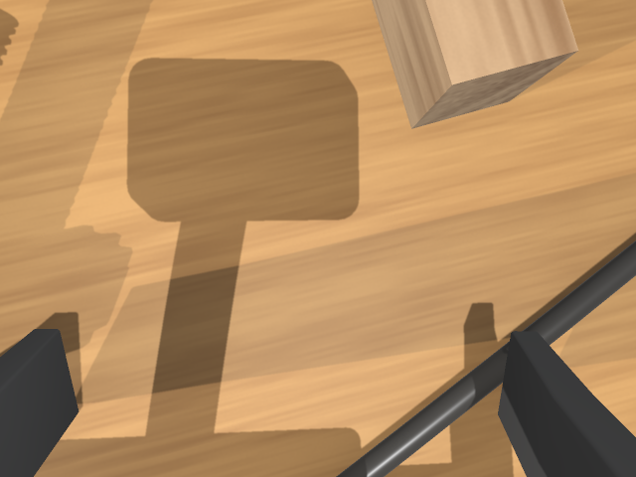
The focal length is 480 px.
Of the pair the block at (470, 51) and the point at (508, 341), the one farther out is the point at (508, 341).
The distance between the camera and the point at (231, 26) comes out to 12.7 cm.
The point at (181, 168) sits 12.4 cm from the camera.
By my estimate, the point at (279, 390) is 12.2 cm from the camera.
